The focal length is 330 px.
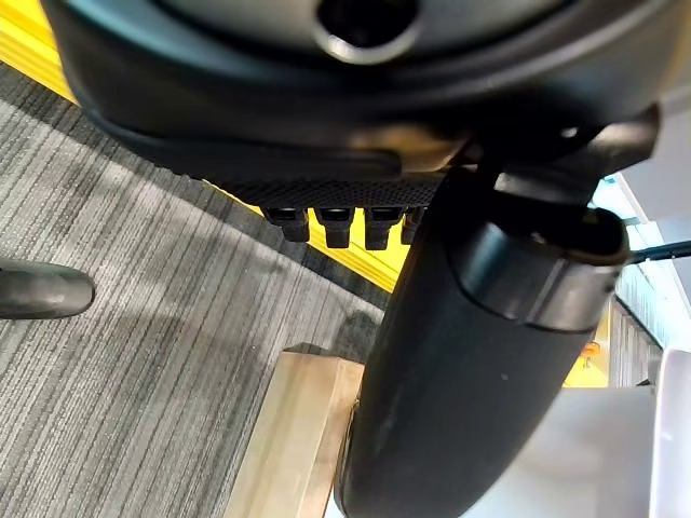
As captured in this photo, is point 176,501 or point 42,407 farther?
point 176,501

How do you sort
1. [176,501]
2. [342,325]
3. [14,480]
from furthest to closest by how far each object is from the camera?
[342,325]
[176,501]
[14,480]

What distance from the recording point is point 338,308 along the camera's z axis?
0.60m

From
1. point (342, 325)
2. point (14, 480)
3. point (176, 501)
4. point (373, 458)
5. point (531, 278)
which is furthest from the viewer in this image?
point (342, 325)

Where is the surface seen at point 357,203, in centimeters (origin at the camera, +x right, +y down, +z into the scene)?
(-0.1, -2.0, 9.4)

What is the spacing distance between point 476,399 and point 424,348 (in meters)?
0.02

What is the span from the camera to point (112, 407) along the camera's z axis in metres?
0.41

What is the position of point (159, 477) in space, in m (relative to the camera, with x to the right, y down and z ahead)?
(-0.263, 0.267, 0.424)

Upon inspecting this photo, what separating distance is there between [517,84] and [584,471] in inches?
10.47

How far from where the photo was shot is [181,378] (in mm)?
452

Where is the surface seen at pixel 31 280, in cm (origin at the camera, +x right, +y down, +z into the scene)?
(-38.9, 1.0, 38.3)

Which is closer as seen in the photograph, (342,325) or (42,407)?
(42,407)

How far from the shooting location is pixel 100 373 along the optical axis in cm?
40.8

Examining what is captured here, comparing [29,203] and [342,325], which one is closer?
[29,203]

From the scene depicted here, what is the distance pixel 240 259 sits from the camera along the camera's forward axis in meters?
0.52

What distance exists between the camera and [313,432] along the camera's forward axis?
0.42 metres

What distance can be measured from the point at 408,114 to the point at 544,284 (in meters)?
0.04

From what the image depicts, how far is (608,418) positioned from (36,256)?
0.60 metres

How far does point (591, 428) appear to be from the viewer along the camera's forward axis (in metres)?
0.23

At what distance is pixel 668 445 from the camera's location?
183 millimetres

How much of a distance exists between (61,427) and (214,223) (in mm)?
313

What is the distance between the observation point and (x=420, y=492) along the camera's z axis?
0.09 meters

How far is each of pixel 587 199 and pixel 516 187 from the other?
0.01 meters
